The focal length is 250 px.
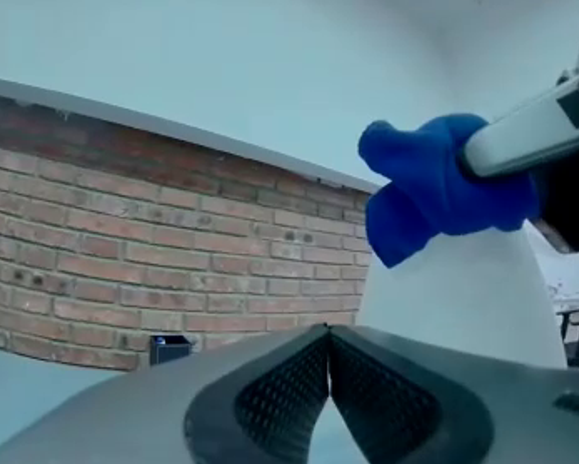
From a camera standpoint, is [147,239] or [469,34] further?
[469,34]

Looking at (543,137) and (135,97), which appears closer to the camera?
(543,137)

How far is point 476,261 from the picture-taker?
0.154 meters

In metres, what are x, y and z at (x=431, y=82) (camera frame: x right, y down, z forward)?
(0.941, -1.003, 1.342)

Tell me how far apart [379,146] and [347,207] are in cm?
93.4

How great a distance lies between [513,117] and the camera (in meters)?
0.088

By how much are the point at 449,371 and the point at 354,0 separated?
5.929 feet

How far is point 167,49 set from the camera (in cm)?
63.9

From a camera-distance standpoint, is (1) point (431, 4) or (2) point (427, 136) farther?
(1) point (431, 4)

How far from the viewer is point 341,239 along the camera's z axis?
1.005 metres

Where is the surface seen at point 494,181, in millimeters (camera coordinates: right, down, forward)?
(112, -25, 108)

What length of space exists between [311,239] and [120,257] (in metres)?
0.623

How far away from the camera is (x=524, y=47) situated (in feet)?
3.283

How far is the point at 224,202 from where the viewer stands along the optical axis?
2.681 ft

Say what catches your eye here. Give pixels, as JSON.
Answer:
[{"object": "shade", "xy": [463, 304]}]

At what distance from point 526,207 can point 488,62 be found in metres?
2.149

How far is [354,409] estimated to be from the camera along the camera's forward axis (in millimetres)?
92

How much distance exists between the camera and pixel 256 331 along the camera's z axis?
2.652 ft
